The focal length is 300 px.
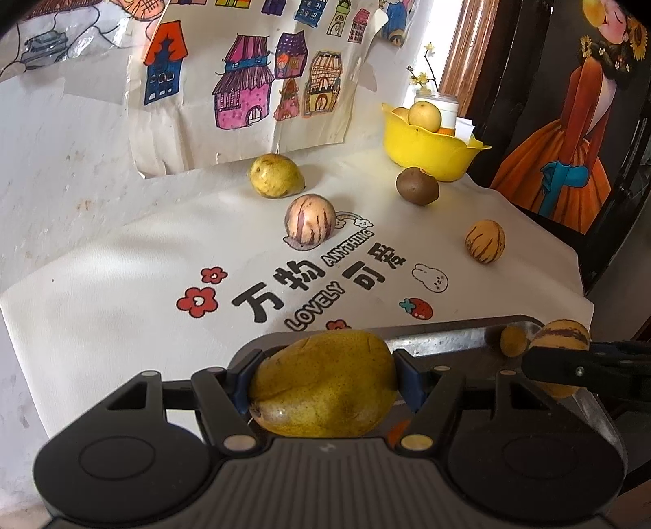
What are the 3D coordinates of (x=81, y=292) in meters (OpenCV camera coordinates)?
(-0.196, 0.008, 0.180)

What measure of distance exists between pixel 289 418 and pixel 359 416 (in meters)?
0.027

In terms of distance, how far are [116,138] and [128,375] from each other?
0.204m

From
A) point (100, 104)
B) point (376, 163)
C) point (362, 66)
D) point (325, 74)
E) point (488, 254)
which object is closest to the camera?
point (100, 104)

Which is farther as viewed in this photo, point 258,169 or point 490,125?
point 490,125

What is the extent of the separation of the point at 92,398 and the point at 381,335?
7.76 inches

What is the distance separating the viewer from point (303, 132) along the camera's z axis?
0.387m

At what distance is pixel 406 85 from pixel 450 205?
0.288 m

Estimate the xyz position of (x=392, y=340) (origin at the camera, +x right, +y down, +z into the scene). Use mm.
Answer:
(45, 40, 202)

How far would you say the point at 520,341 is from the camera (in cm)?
22.1

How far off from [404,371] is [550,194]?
106.8cm

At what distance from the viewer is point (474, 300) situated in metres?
0.281

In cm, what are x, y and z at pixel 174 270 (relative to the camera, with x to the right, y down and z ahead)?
(-12.6, -1.0, 22.5)

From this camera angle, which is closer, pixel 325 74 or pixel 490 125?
pixel 325 74

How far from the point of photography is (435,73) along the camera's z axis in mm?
505

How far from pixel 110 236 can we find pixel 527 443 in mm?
322

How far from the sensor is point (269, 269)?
0.251 meters

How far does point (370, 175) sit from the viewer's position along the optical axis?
0.461 meters

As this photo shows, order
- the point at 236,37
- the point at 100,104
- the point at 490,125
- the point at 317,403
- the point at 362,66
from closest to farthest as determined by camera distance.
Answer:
the point at 317,403 < the point at 100,104 < the point at 236,37 < the point at 362,66 < the point at 490,125

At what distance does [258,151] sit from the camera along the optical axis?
339 millimetres

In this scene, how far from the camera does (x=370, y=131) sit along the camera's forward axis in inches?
21.12

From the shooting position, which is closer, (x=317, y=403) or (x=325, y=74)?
(x=317, y=403)

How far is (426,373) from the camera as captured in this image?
4.34 inches
